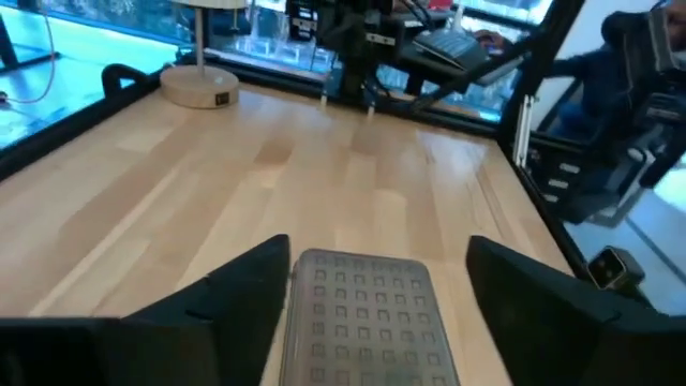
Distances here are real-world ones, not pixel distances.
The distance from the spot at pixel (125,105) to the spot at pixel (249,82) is 0.27 metres.
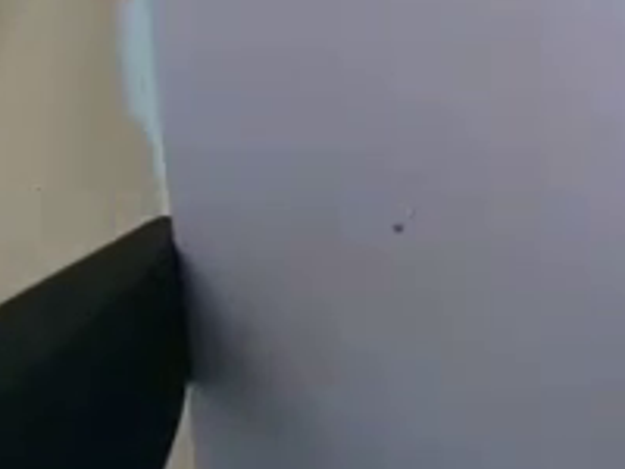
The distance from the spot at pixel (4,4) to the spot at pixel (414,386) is 0.17 metres.
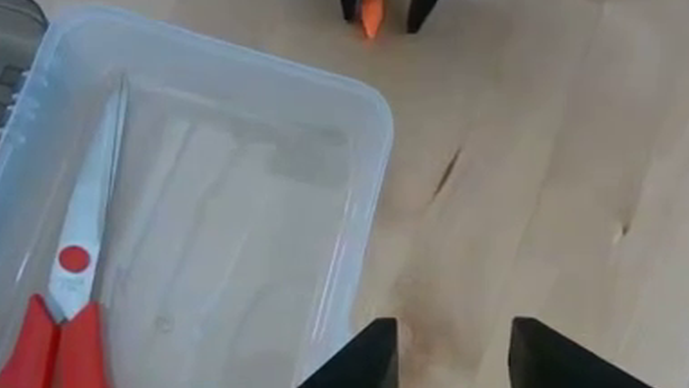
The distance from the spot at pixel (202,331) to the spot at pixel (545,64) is 0.21 metres.
